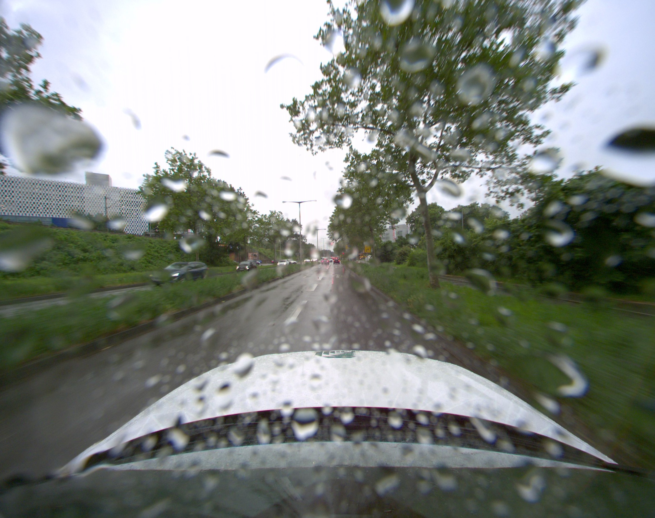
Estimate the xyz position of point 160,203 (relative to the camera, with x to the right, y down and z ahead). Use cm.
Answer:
(-1508, -466, 2152)

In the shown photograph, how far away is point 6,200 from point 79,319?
121325mm

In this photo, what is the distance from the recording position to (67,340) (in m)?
3.93

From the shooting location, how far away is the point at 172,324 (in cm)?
611

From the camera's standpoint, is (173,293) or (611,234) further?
(611,234)

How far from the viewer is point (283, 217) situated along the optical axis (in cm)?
5718

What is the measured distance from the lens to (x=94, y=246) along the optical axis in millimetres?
30377

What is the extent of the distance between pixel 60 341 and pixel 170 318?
2351mm

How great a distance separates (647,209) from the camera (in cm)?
866

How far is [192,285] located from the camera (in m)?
8.86

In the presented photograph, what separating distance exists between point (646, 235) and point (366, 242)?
16.5 metres

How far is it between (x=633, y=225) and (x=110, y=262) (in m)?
42.0

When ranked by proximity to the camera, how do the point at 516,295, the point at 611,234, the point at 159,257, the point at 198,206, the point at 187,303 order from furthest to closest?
the point at 159,257 → the point at 198,206 → the point at 611,234 → the point at 516,295 → the point at 187,303

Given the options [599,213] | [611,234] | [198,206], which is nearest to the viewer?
[599,213]

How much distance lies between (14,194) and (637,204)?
432 ft

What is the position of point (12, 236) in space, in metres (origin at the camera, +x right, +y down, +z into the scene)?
(-29.92, -1.98, 22.93)

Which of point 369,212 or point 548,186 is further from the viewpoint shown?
point 369,212

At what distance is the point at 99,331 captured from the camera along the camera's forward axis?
4485 mm

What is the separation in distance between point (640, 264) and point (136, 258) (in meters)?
46.1

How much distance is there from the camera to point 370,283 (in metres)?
13.4

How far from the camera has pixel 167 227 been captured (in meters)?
25.3

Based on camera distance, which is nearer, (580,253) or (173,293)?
(173,293)

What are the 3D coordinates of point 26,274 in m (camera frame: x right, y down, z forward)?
(-24.74, 1.36, 19.87)
